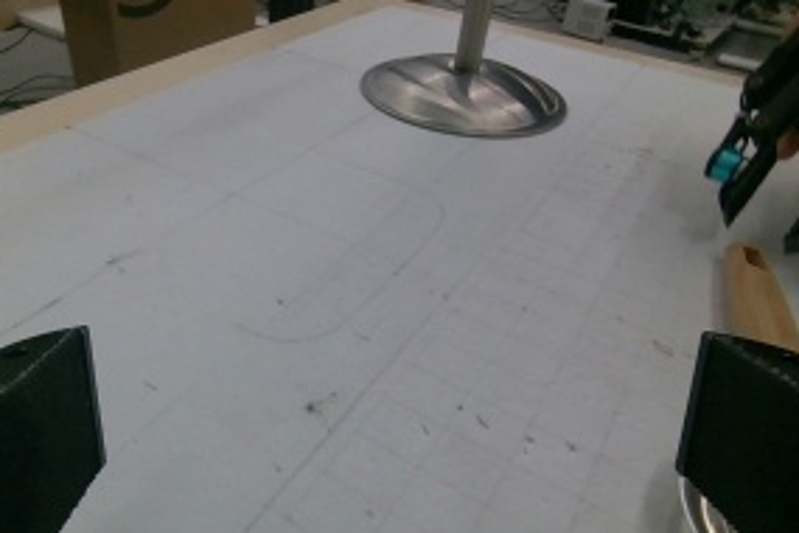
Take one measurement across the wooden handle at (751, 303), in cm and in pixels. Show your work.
Physical size ≈ 2.4 cm
Edge pixels: (726, 313), (781, 293)
Size in the image = √((781 − 726)² + (313 − 293)²) = 59 px
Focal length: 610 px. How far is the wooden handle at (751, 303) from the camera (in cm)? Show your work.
Distance from the camera = focal length × physical size ÷ size in the image = 610 × 2.4 ÷ 59 = 24.8 cm
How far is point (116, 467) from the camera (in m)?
0.19
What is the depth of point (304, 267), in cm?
27.0
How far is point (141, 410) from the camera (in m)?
0.20
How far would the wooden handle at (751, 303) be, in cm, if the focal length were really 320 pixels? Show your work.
Distance from the camera = focal length × physical size ÷ size in the image = 320 × 2.4 ÷ 59 = 13.0 cm
